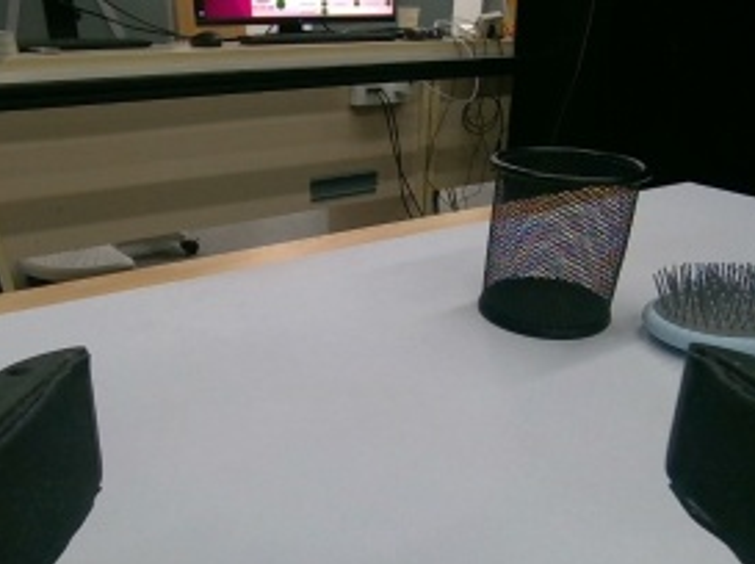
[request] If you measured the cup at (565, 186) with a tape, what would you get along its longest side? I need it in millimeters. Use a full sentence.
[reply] The estimate for the length of the cup at (565, 186) is 123 mm.
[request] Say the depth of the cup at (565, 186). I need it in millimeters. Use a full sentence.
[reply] The cup at (565, 186) lies at roughly 321 mm from the camera.
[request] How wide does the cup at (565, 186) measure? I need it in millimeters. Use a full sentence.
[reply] From the image, the width of the cup at (565, 186) is estimated at 74 mm.
